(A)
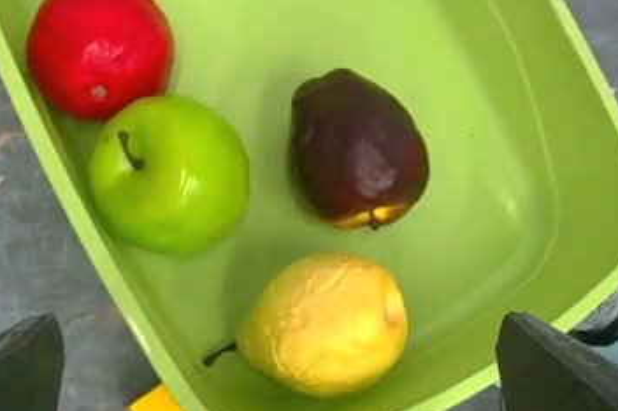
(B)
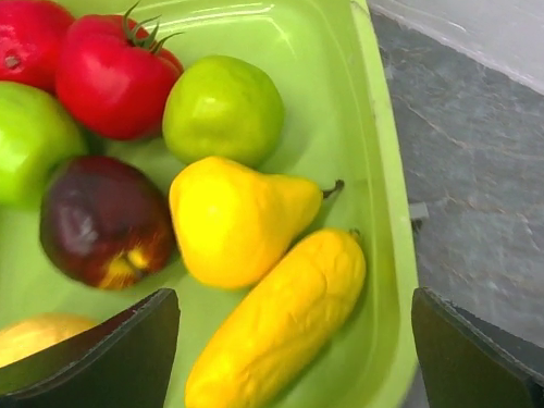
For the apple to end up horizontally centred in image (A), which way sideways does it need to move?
right
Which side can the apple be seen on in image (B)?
left
